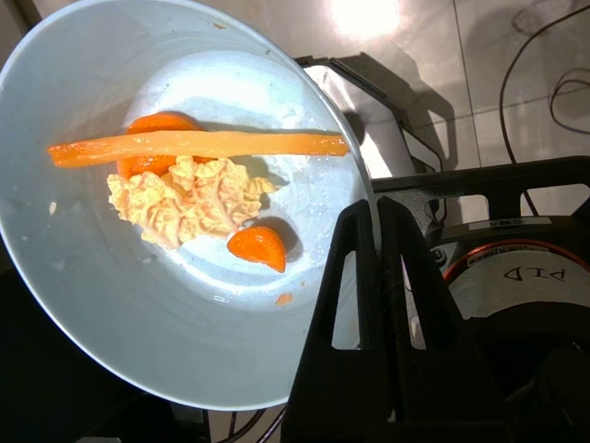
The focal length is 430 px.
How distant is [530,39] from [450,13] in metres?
0.182

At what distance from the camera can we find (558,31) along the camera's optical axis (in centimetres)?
87.4

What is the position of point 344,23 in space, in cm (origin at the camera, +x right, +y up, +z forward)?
(11.4, 45.4, 99.0)

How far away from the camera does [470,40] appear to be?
930mm

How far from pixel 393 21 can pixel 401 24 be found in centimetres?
1.9

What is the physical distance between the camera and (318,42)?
102.6 centimetres

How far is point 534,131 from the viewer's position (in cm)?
97.2

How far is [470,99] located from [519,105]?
0.111m

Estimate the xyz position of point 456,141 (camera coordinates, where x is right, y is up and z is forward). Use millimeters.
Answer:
(395, 195, 1033)

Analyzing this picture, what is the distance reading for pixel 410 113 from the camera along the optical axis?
40.70 inches

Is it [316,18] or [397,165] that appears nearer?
[397,165]

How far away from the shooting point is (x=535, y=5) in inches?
34.17

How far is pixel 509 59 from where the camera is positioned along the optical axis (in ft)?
3.026

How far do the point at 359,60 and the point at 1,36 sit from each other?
2.694 feet

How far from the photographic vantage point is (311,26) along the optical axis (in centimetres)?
101.4
